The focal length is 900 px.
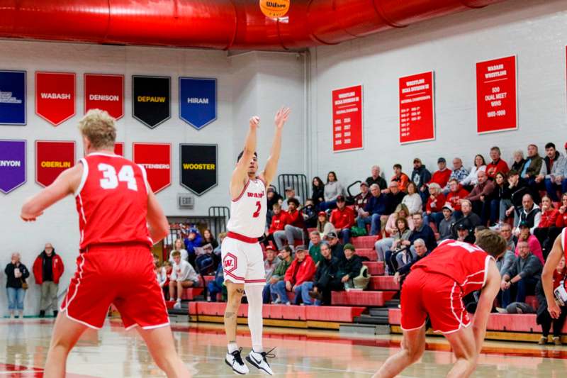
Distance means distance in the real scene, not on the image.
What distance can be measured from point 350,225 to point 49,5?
9350 millimetres

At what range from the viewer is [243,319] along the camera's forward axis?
20.3m

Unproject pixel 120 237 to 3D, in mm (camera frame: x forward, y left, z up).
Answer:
(5160, 930, -280)

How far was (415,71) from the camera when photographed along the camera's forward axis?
22.7 m

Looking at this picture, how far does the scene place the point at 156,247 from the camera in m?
27.2

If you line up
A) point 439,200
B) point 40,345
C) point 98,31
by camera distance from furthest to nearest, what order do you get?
point 98,31
point 439,200
point 40,345

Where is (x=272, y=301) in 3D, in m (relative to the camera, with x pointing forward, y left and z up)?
(19.98, 0.24, -2.48)

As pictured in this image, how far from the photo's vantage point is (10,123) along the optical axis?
83.6 ft

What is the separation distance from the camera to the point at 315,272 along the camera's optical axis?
18.7 meters

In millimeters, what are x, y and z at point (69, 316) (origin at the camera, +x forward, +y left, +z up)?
(5207, 1237, -736)

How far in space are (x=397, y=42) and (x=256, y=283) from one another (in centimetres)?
1463

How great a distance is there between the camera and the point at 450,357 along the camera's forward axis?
11.2 m

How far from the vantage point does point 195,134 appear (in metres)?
27.0

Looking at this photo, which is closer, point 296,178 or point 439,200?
point 439,200

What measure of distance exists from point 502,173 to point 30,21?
1229cm

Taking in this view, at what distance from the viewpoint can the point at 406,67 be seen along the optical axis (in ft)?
75.5

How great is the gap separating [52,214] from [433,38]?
11.7 metres

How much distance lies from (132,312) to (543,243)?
11.4m

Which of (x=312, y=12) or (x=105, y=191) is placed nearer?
(x=105, y=191)

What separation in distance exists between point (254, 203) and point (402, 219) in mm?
9124

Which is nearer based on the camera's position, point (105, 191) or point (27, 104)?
point (105, 191)

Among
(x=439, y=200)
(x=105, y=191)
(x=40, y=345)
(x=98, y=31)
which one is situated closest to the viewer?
(x=105, y=191)

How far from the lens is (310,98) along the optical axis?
26.2m
